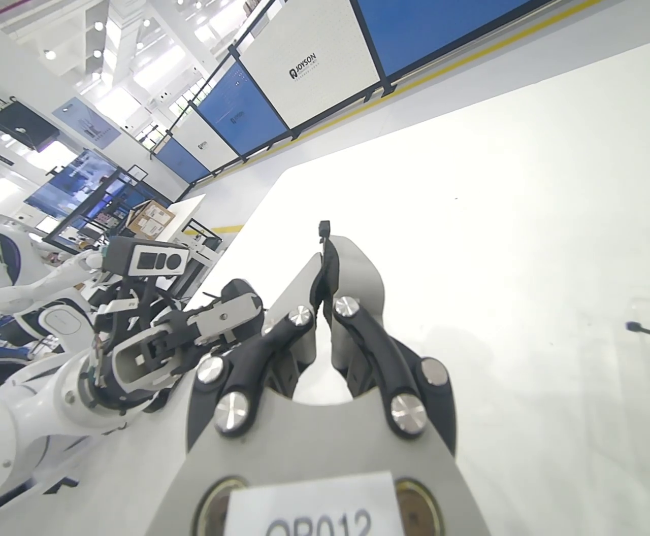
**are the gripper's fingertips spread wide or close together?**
close together

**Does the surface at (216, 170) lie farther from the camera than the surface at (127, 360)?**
yes

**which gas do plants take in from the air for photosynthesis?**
carbon dioxide

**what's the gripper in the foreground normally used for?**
grabbing and holding things

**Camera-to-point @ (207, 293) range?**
0.528 m

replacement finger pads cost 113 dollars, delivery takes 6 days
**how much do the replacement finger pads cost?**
the replacement finger pads cost 113 dollars.

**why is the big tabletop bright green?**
it's not green, it's white

